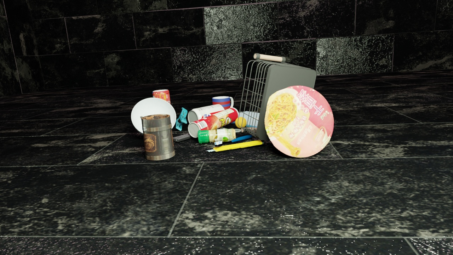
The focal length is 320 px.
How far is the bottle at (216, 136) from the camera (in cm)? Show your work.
Edge pixels: (197, 137), (235, 134)
Physical size across the line of sight ≈ 11.4 cm
Size in pixels = sqrt((235 - 197)^2 + (137 - 134)^2) = 38 px
Depth = focal length * physical size / size in pixels = 320 * 11.4 / 38 = 96.0 cm
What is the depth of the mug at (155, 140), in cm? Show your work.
Edge pixels: (154, 114), (160, 160)
Physical size across the line of sight ≈ 12.4 cm
Size in pixels = sqrt((160 - 154)^2 + (160 - 114)^2) = 46 px
Depth = focal length * physical size / size in pixels = 320 * 12.4 / 46 = 86.3 cm
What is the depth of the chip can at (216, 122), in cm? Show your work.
Edge pixels: (188, 132), (238, 113)
Physical size across the line of sight ≈ 17.8 cm
Size in pixels = sqrt((238 - 188)^2 + (132 - 113)^2) = 53 px
Depth = focal length * physical size / size in pixels = 320 * 17.8 / 53 = 107.5 cm
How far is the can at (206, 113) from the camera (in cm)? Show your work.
Edge pixels: (187, 119), (222, 106)
Physical size across the line of sight ≈ 13.8 cm
Size in pixels = sqrt((222 - 187)^2 + (119 - 106)^2) = 37 px
Depth = focal length * physical size / size in pixels = 320 * 13.8 / 37 = 119.4 cm
